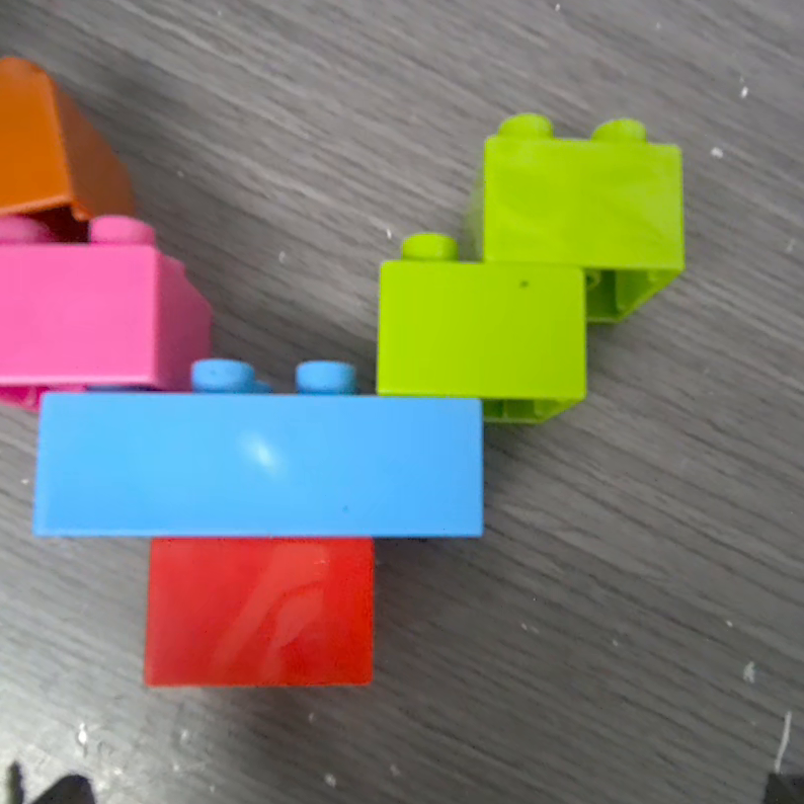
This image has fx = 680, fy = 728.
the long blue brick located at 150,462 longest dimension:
6.2 cm
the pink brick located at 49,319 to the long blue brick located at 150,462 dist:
2.4 cm
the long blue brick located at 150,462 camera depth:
9.5 cm
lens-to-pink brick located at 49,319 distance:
9.6 cm
